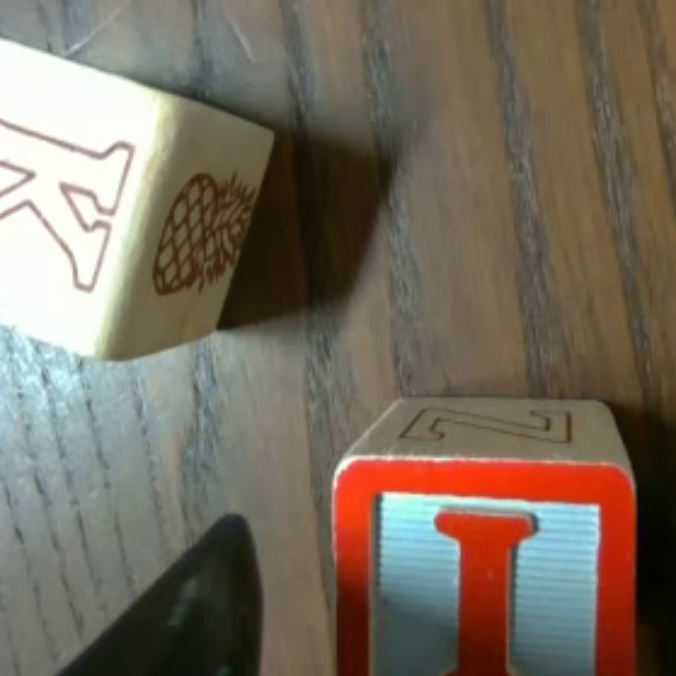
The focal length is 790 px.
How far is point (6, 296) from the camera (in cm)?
8.3
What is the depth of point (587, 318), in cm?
10.4
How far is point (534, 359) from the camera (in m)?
0.106
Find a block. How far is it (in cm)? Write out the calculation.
Position in the image: (86, 178)
Endpoints: (33, 335), (116, 79)
Span in the image = sqrt((116 - 33)^2 + (335 - 79)^2) = 269 px
Actual span ≈ 2.9 cm
Depth = focal length * actual span / span in the image = 790 * 2.9 / 269 = 8.5 cm
